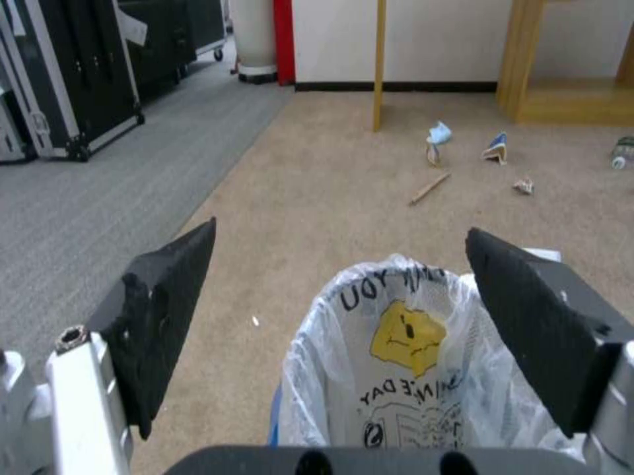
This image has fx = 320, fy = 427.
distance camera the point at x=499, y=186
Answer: 109.7 cm
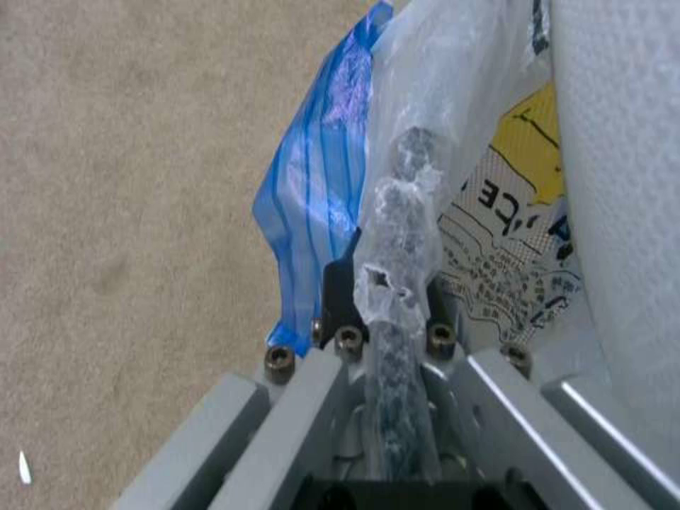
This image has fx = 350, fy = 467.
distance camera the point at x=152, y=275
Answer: 46.0 cm
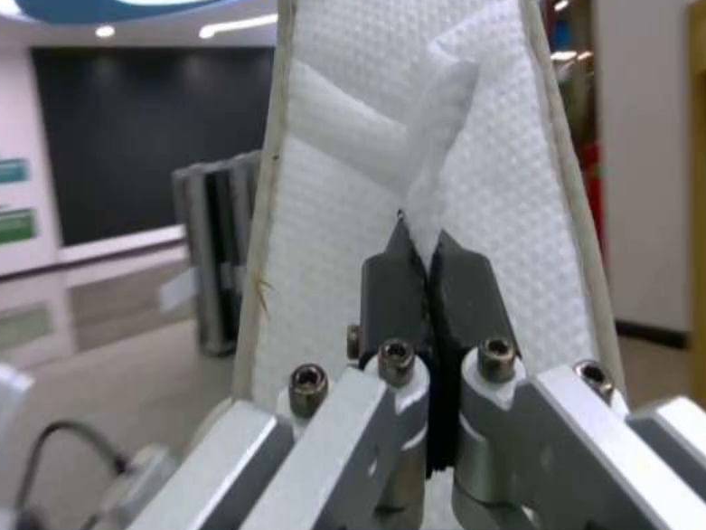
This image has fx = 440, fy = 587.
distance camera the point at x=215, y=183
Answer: 215.4 cm
